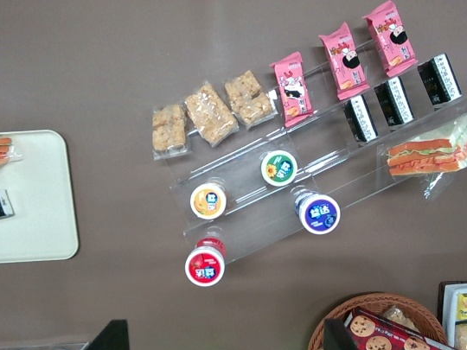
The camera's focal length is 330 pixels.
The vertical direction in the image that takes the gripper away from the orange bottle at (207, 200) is down.
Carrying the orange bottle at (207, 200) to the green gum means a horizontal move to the right in the frame.
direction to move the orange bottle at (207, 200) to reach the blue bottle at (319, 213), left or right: right
